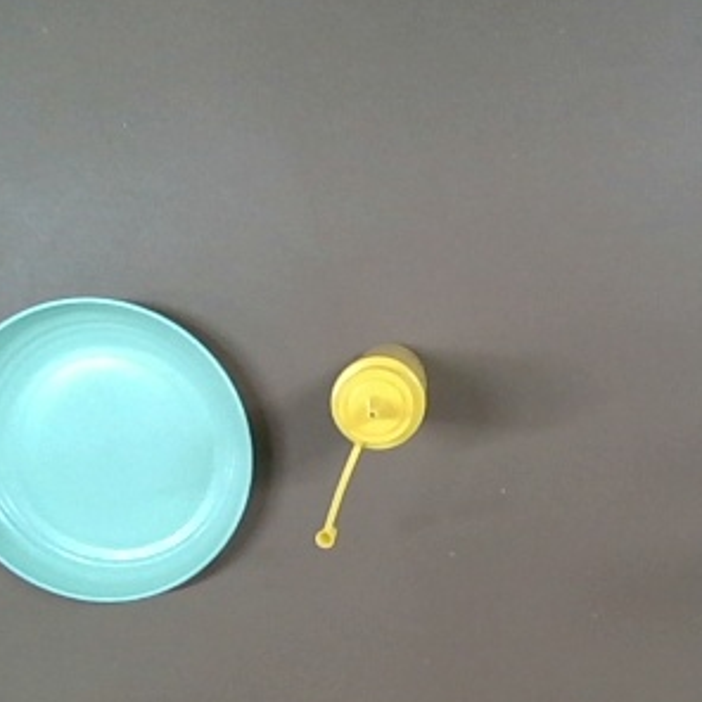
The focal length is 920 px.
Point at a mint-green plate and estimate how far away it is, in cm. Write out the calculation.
Location: (100, 461)
Opposite edges: (97, 300), (97, 601)
Apparent span = 601 - 300 = 301 px
Physical span: about 19.8 cm
Depth = focal length * physical span / apparent span = 920 * 19.8 / 301 = 60.5 cm
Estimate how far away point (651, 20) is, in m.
0.565
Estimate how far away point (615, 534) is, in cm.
62.8
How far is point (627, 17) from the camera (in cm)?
56.5
